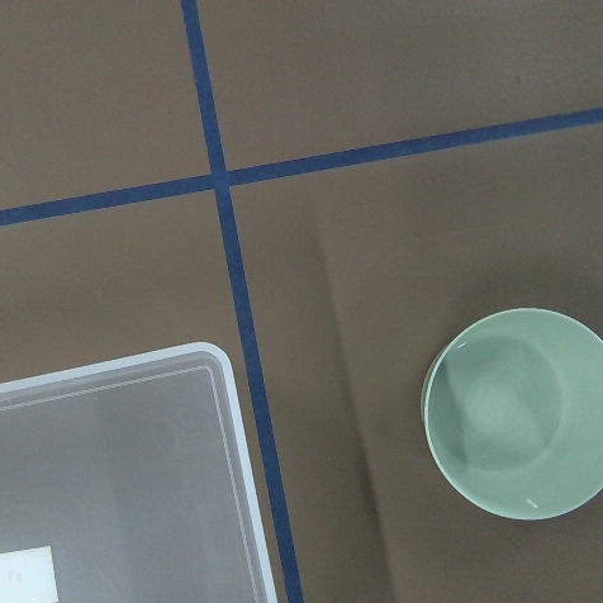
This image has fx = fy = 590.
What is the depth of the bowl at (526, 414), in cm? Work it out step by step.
Physical size ≈ 12.4 cm
Opposite edges: (526, 308), (526, 520)
Size in the image = 520 − 308 = 212 px
Depth = focal length × physical size / size in the image = 590 × 12.4 / 212 = 34.5 cm
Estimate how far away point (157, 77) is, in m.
0.377
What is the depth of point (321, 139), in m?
0.378
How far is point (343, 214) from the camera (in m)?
0.377
